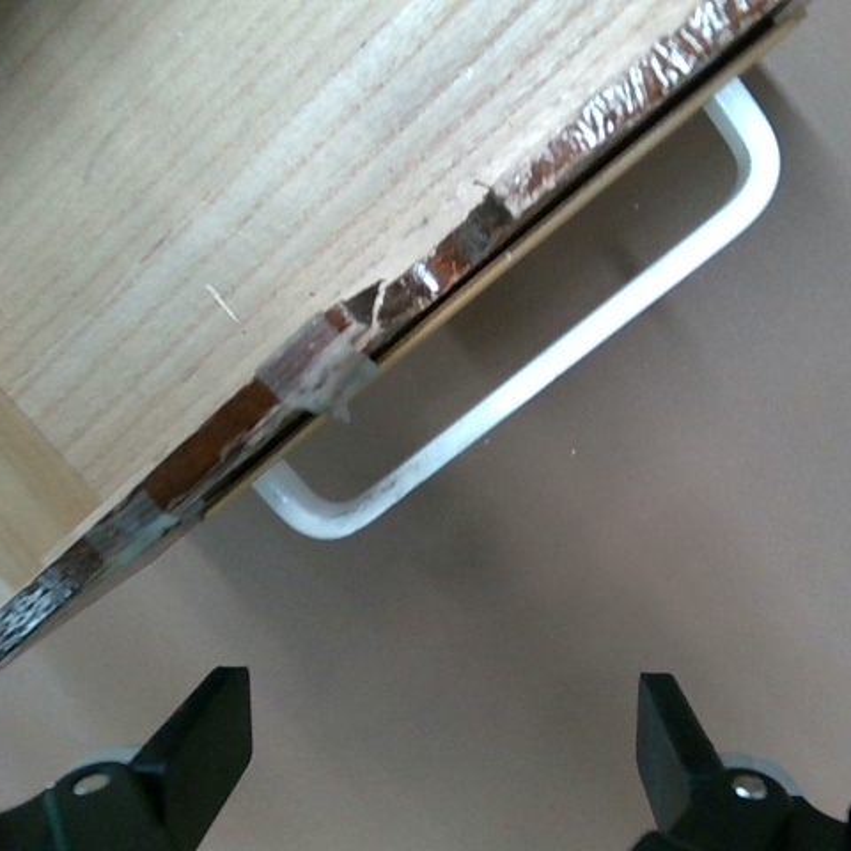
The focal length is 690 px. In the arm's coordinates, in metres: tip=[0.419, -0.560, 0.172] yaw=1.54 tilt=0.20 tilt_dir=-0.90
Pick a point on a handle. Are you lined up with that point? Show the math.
Handle: at (534, 382)
Spot straight below the gripper: (524, 477)
Offset right in the picture ≈ 0.017 m
Offset up in the picture ≈ 0.069 m
Picture right, in the arm's axes = (cos(yaw), sin(yaw)) = (cos(1.54), sin(1.54)) = (0.031, 1.000)
Picture up, in the arm's axes = (-sin(yaw), cos(yaw)) = (-1.000, 0.031)
Move = offset right * picture right + offset up * picture up = 0.017 * (0.031, 1.000) + 0.069 * (-1.000, 0.031) = (-0.068, 0.019) m
New position = tip + move = (0.419, -0.560) + (-0.068, 0.019) = (0.351, -0.541) m
Length of the move = sqrt((-0.068)^2 + 0.019^2) = 0.071 m
Lined up (within 0.02 m)? 0.071 >= 0.02, so no
